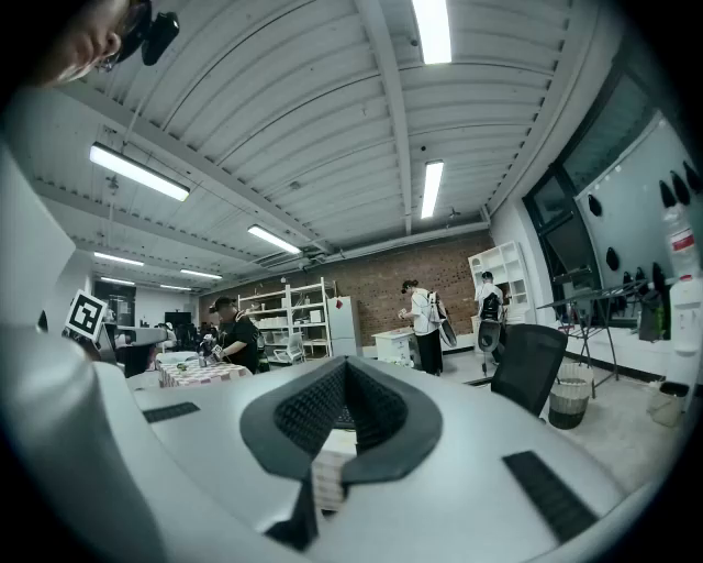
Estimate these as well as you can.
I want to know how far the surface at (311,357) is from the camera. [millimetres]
about 3121 mm
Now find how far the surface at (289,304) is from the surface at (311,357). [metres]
about 1.380 m
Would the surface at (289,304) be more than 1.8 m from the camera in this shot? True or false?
true
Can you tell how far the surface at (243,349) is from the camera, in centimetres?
about 151.0 cm
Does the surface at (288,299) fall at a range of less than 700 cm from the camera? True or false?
true
